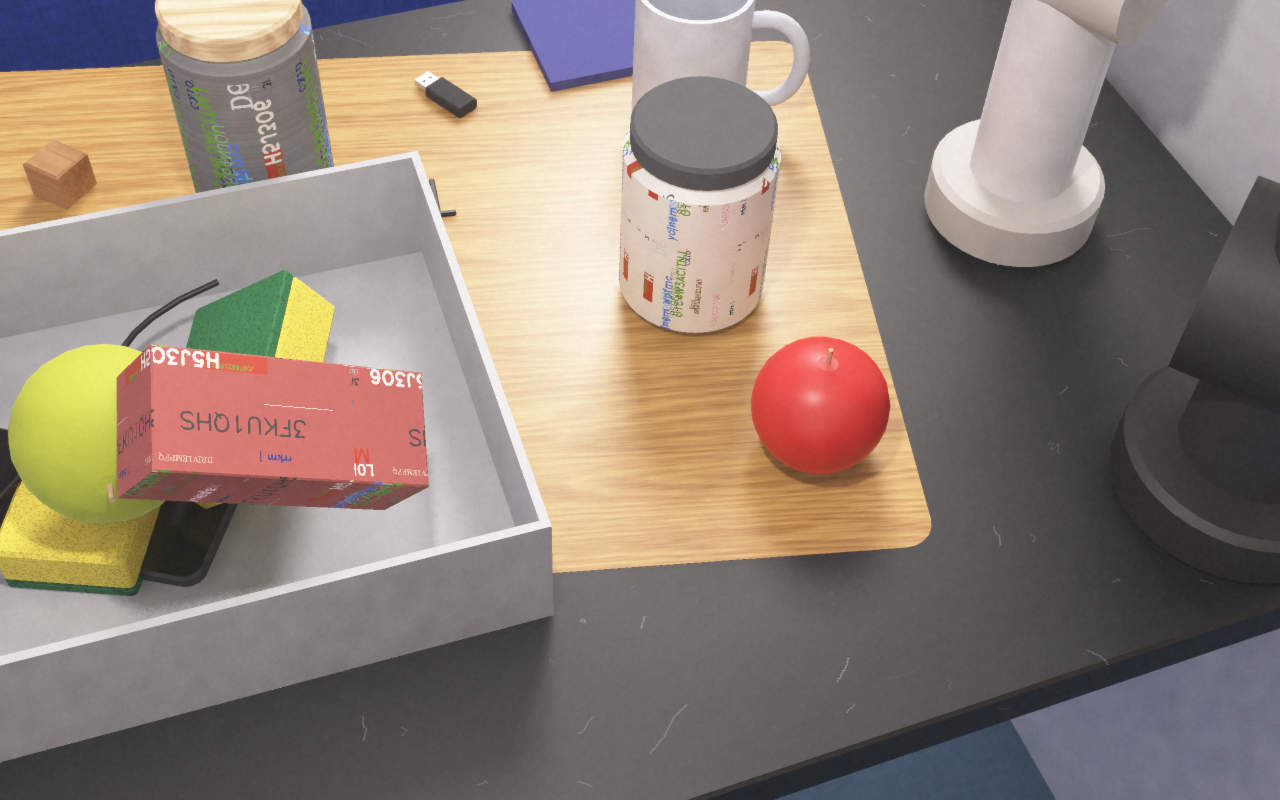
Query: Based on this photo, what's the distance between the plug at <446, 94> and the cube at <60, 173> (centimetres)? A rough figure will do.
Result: Best guess: 24 cm.
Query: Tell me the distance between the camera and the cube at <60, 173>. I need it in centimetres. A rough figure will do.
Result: It's roughly 89 cm from the lens.
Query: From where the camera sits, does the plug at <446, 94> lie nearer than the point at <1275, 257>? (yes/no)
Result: No
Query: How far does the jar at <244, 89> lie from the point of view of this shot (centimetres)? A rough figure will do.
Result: 79 cm or so.
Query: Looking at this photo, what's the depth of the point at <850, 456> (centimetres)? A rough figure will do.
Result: Looks like 76 cm.
